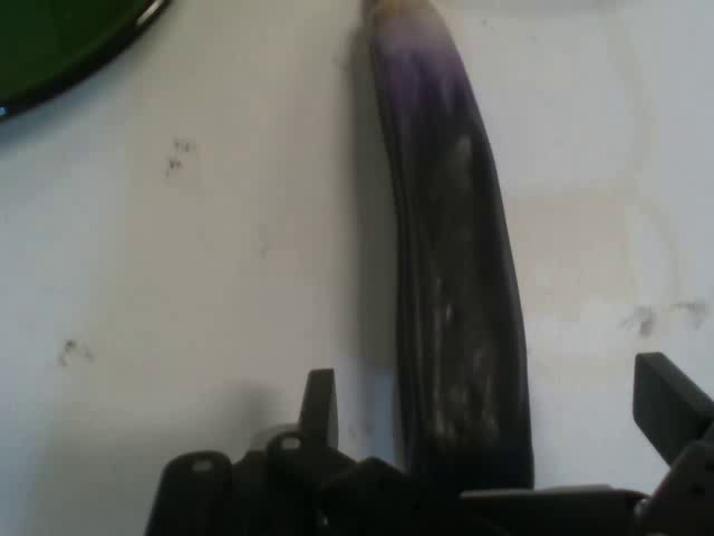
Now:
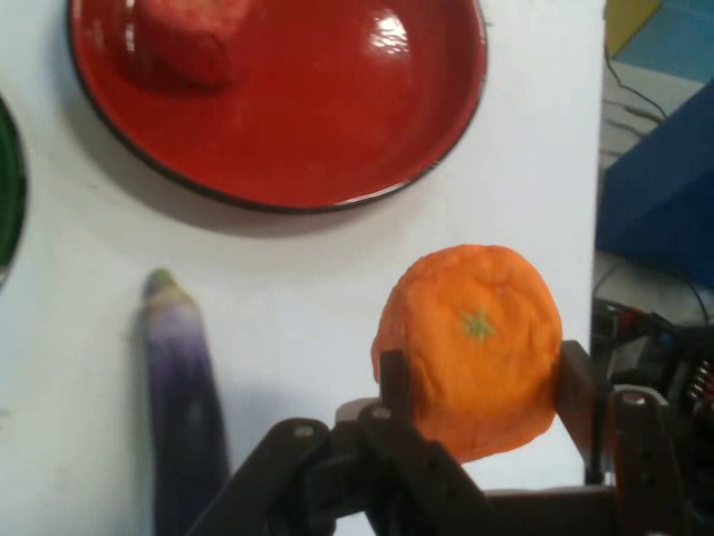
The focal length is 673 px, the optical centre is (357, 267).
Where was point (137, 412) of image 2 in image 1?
[356, 164]
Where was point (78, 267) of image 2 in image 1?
out of view
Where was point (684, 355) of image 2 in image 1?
out of view
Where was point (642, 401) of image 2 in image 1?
on the gripper
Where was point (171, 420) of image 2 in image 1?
[421, 160]
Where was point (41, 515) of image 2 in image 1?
[236, 282]
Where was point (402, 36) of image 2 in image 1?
out of view
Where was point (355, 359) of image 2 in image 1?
[647, 122]
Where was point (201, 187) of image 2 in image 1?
out of view
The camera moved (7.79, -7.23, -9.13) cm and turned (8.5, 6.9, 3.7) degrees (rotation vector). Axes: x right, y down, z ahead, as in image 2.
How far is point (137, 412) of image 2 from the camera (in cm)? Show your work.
In image 1: (356, 164)
Lens distortion: small
Corrected for the turn = (356, 164) rotated by (-8.5, -6.9, -3.7) degrees = (272, 267)
Shift in y = 267 − 412 = -145 px
Pixels from centre = 267 − 267 = 0 px
Depth = (focal length × move down − pixels from centre × move ahead) / shift = (673 × (-7.23) − 0 × (-9.13)) / (-145) = (-4865.79 − 0) / (-145) = -4865.79 / (-145) = 33.6 cm
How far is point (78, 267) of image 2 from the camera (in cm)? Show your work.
In image 1: out of view, so can't triangulate
Depth ≈ 35.5 cm
